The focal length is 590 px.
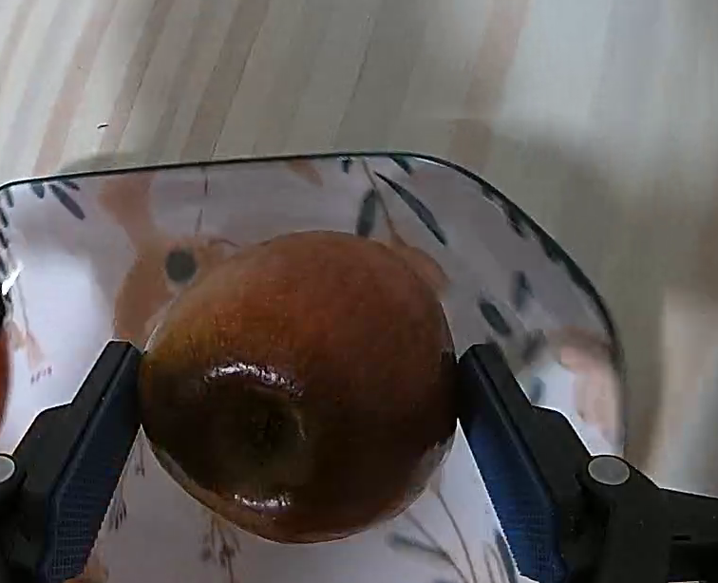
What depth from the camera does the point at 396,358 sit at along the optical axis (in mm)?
96

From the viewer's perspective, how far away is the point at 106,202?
0.637 ft

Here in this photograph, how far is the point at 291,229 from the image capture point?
6.99 inches

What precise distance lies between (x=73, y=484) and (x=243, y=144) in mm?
150

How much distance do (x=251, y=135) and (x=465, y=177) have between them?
0.290ft

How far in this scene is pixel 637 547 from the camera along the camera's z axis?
0.210 ft

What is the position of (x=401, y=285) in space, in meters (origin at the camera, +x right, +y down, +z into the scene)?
(0.008, -0.001, 0.106)

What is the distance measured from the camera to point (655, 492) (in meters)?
0.073

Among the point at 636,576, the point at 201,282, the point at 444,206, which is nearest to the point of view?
the point at 636,576

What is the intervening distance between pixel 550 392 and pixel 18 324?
0.699 ft

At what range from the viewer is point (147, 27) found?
21.6 cm

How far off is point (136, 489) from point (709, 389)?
0.202 metres

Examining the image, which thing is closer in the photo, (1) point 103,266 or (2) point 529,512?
(2) point 529,512

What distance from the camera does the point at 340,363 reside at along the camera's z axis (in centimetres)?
9.1

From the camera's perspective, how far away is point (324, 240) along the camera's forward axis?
109 millimetres

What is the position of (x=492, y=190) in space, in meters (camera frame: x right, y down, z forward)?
(0.034, -0.025, 0.146)

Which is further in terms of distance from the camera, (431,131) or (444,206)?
(431,131)

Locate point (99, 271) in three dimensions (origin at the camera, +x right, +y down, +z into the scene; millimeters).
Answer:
(-99, -6, 211)

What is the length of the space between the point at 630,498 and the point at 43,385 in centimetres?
22.7

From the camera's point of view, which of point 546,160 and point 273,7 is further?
point 273,7

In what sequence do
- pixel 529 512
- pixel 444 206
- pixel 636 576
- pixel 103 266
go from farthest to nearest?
1. pixel 103 266
2. pixel 444 206
3. pixel 529 512
4. pixel 636 576

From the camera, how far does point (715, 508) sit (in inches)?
2.90

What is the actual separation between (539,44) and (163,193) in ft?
0.432
